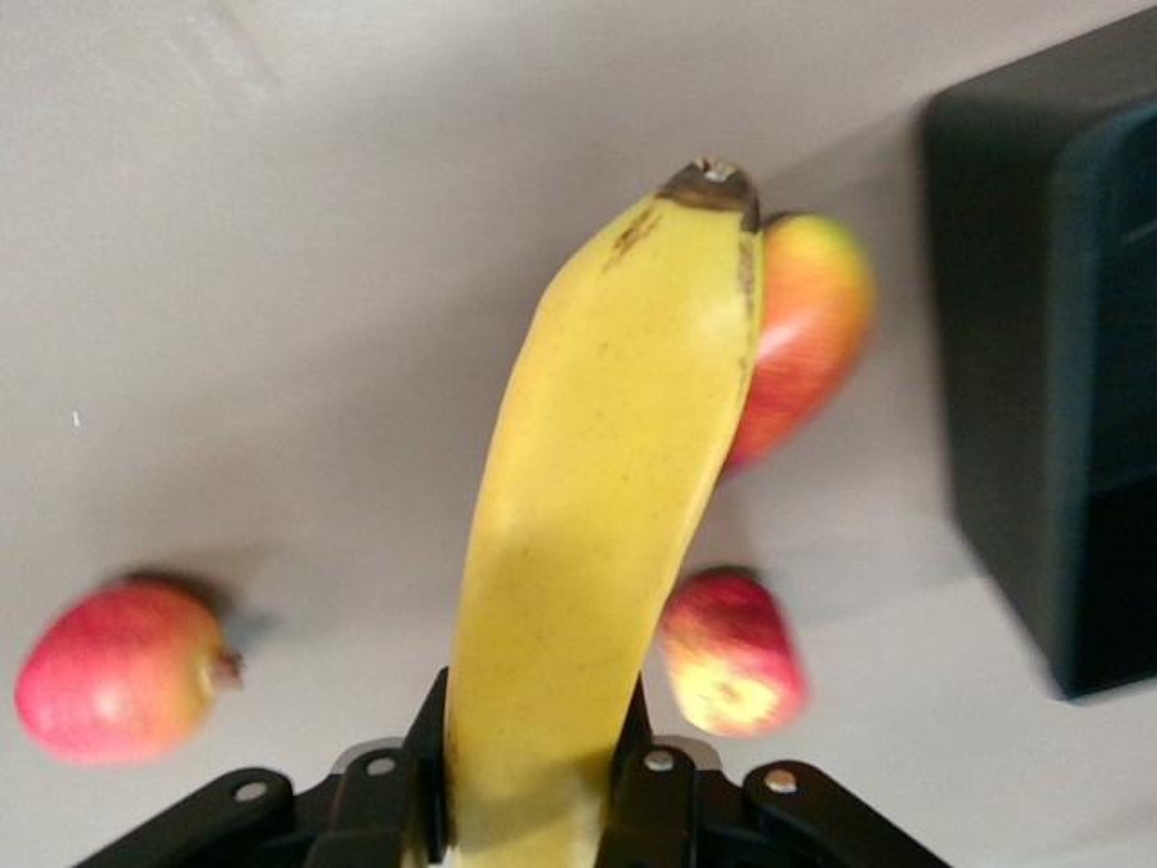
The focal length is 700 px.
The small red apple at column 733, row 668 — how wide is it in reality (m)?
About 0.059 m.
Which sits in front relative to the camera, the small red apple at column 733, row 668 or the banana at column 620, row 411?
The banana.
